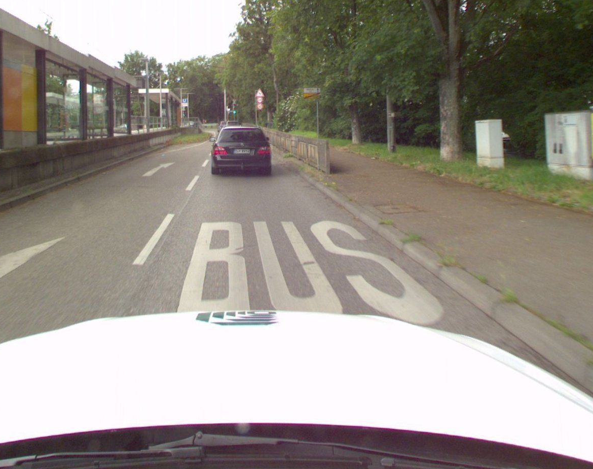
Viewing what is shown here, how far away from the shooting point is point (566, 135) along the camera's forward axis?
10302mm

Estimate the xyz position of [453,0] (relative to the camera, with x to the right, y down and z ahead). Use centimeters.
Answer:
(389, -573, 1198)

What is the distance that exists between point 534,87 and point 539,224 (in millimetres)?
11482

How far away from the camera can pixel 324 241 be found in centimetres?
667

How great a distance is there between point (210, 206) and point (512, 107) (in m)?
10.9

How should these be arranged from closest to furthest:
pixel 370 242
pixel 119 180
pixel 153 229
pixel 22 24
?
pixel 370 242 < pixel 153 229 < pixel 22 24 < pixel 119 180

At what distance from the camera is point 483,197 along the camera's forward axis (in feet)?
29.2

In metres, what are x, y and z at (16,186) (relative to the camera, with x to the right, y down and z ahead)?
(-5.99, -0.95, 9.86)

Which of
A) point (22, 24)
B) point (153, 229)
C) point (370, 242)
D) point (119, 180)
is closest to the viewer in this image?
point (370, 242)

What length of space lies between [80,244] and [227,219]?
2502 millimetres

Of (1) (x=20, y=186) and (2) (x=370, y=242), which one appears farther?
(1) (x=20, y=186)

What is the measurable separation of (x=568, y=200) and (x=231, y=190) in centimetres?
638

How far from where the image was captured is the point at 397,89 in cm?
1365

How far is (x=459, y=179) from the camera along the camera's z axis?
1123 centimetres

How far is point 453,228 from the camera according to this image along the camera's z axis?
6.69 meters

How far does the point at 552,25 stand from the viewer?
594 inches

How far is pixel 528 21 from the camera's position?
16.0m

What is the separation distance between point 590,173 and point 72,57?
1278cm

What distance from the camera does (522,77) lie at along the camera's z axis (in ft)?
51.9

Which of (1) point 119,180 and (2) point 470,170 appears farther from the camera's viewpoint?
(1) point 119,180

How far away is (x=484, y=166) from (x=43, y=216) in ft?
30.3

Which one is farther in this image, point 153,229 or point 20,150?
point 20,150

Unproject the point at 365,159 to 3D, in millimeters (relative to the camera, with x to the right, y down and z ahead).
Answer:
(2267, -2543, 16967)
